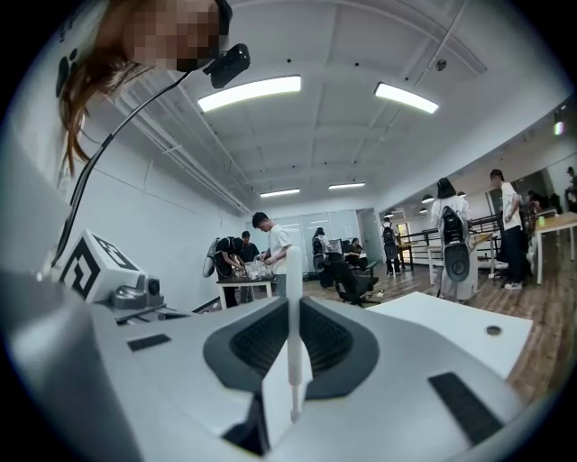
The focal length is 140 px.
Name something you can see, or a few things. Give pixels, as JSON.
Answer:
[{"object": "thin white toothbrush", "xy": [293, 334]}]

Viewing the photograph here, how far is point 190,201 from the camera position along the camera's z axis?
8.522ft

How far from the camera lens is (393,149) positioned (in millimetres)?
3343

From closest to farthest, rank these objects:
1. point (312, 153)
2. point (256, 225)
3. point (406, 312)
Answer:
point (406, 312) → point (256, 225) → point (312, 153)

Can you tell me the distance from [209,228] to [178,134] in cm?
226.5

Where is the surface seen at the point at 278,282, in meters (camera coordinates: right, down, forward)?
(-0.178, 0.732, 1.786)

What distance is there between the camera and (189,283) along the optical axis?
2.273 m

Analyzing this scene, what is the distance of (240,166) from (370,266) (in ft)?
13.408

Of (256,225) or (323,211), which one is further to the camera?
(323,211)

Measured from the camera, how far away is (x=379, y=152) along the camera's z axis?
3564 millimetres

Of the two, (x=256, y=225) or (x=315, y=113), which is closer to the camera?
(x=256, y=225)

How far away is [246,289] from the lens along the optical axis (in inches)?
107.38

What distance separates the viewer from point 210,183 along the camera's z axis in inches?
103.81

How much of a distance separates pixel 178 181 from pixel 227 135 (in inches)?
58.89

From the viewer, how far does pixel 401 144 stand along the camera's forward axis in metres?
2.996

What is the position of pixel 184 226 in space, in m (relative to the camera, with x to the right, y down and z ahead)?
(-2.182, -0.051, 2.369)

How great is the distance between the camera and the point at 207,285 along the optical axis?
2790mm

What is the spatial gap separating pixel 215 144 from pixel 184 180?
1123 millimetres
